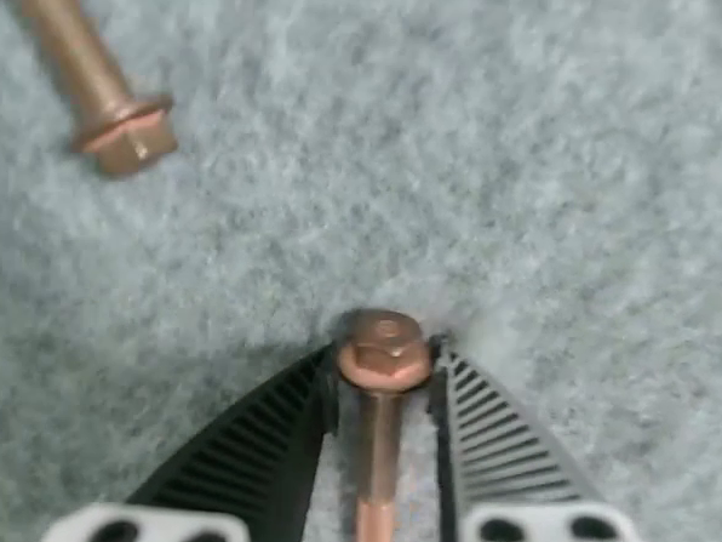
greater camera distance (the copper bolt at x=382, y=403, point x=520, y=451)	copper bolt at x=382, y=403
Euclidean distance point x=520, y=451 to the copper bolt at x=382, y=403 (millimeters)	36
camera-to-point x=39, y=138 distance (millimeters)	110
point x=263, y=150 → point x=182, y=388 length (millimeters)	62
